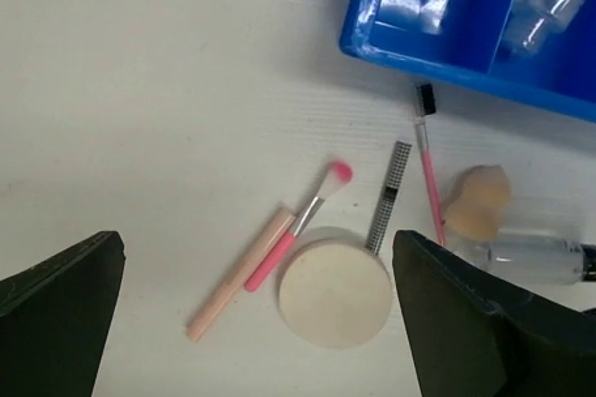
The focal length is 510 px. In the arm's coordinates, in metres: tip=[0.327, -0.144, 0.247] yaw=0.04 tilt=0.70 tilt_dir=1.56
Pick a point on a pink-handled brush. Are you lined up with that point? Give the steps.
Pink-handled brush: at (339, 176)
Spot straight below the gripper: (254, 146)
Offset right in the image ≈ 0.062 m
Offset up in the image ≈ -0.023 m
Image right, in the arm's axes = (cos(yaw), sin(yaw)) = (cos(0.04), sin(0.04)) = (0.999, 0.040)
Image up, in the arm's axes = (-sin(yaw), cos(yaw)) = (-0.040, 0.999)
Move = offset right × image right + offset up × image up = 0.062 × (0.999, 0.040) + (-0.023) × (-0.040, 0.999) = (0.063, -0.020) m
New position = tip + move = (0.327, -0.144) + (0.063, -0.020) = (0.390, -0.164) m
Length of the move = √(0.063² + (-0.020)²) = 0.066 m
Lined up (within 0.02 m)? 0.066 ≥ 0.02, so no
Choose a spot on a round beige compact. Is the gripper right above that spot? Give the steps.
Round beige compact: at (336, 291)
Spot straight below the gripper: (254, 146)
Offset right in the image ≈ 0.060 m
Offset up in the image ≈ -0.109 m
Image right, in the arm's axes = (cos(yaw), sin(yaw)) = (cos(0.04), sin(0.04)) = (0.999, 0.040)
Image up, in the arm's axes = (-sin(yaw), cos(yaw)) = (-0.040, 0.999)
Move = offset right × image right + offset up × image up = 0.060 × (0.999, 0.040) + (-0.109) × (-0.040, 0.999) = (0.064, -0.106) m
New position = tip + move = (0.327, -0.144) + (0.064, -0.106) = (0.391, -0.250) m
Length of the move = √(0.064² + (-0.106)²) = 0.124 m
Lined up (within 0.02 m)? 0.124 ≥ 0.02, so no
